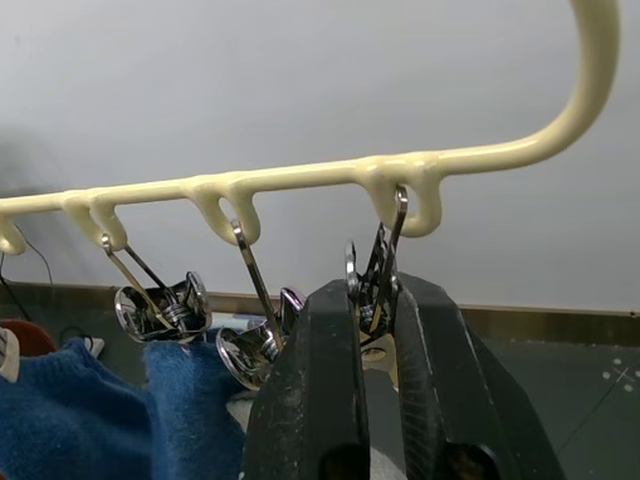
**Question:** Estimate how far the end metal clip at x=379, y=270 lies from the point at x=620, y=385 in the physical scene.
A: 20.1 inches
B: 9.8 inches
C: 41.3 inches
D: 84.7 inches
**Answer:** C

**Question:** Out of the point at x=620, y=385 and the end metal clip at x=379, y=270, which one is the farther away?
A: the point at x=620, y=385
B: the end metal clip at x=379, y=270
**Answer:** A

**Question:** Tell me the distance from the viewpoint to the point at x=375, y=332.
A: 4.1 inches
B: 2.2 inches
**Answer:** A

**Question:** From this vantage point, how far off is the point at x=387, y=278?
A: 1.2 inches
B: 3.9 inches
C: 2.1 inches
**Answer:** B

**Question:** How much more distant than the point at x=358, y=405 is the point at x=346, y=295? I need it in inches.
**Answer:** 1.0 inches.

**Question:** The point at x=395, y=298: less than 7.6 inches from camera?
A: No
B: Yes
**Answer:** B

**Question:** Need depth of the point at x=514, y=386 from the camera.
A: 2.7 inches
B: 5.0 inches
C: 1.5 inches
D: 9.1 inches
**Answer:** A

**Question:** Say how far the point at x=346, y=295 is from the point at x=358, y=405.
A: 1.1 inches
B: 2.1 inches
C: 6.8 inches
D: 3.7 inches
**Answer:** A

